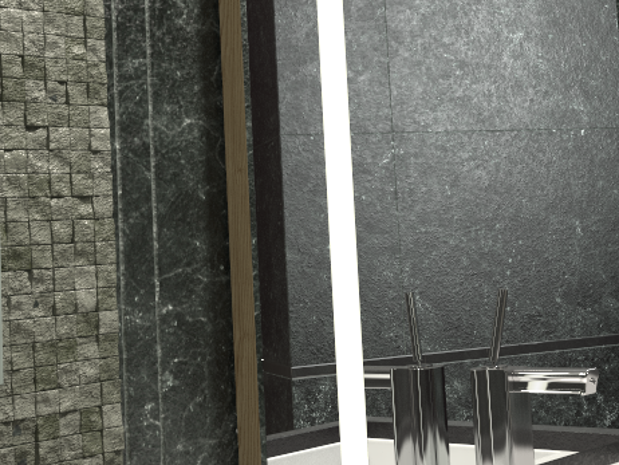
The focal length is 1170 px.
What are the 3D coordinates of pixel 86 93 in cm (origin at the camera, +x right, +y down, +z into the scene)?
(-20, -13, 109)

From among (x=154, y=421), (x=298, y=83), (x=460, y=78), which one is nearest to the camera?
(x=154, y=421)

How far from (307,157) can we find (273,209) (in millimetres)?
70

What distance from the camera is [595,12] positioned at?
1.58m

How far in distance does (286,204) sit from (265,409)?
7.8 inches

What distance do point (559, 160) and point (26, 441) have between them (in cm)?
77

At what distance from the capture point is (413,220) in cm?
130

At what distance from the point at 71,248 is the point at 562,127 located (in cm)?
70

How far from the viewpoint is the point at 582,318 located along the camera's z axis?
1504 millimetres

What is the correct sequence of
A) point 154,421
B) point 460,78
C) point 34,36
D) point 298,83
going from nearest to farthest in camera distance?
point 34,36
point 154,421
point 298,83
point 460,78

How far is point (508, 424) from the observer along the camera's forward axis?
1.25m

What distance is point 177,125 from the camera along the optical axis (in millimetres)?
1154

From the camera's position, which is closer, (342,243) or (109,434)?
(109,434)

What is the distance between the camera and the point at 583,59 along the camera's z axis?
1547mm

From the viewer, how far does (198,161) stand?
3.84ft

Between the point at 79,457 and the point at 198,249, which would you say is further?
the point at 198,249

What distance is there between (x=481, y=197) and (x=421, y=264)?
0.13 metres

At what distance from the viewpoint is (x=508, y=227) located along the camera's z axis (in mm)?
1413

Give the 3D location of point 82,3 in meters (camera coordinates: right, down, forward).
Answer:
(-0.20, -0.21, 1.09)

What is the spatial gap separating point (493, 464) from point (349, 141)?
0.38 meters

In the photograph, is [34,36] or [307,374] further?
[307,374]

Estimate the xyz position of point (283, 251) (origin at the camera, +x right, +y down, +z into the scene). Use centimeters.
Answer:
(-2, 2, 117)

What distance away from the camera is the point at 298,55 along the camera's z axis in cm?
120
